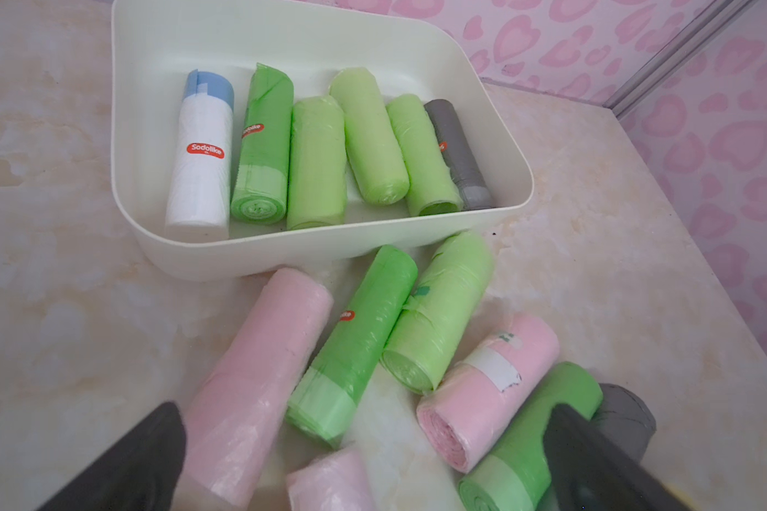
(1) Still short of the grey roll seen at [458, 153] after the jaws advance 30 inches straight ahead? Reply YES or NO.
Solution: NO.
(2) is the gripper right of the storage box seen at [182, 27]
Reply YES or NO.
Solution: YES.
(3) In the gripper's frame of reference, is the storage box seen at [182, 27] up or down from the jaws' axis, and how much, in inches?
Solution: Offset is 3.0 inches up.
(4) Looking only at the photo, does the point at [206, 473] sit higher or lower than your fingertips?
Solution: The point at [206, 473] is lower in the photo.
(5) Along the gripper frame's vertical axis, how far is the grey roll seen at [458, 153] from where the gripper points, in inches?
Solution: Shift 1.6 inches down.
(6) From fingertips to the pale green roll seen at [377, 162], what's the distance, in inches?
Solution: It measures 10.9 inches.
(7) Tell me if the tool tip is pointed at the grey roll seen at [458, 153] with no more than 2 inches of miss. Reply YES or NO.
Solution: NO.
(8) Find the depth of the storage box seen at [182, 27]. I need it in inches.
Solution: Maybe 14.3 inches.
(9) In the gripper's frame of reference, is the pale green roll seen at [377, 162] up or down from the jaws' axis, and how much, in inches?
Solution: You'd move 1.3 inches down.
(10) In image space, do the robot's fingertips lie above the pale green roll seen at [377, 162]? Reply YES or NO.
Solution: NO.
